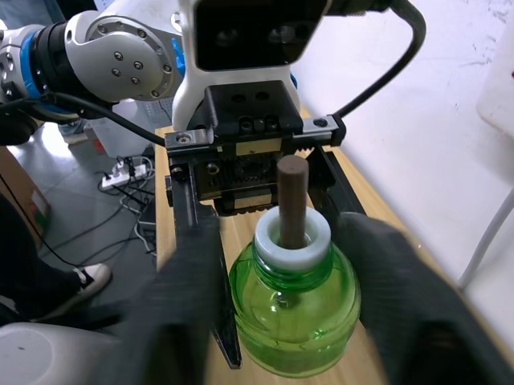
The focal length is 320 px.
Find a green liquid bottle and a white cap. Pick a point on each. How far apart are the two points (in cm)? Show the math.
Green liquid bottle: pixel (297, 297), depth: about 8.9 cm
White cap: pixel (303, 258), depth: about 7.5 cm
Difference across the image: about 1.4 cm
Depth difference = 8.9 - 7.5 = 1.4 cm
Total distance = sqrt(difference across the image^2 + depth difference^2) = sqrt(1.4^2 + 1.4^2) = 2.0 cm
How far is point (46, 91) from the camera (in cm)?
22.2
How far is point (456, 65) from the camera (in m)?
0.295
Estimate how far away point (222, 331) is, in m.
0.094
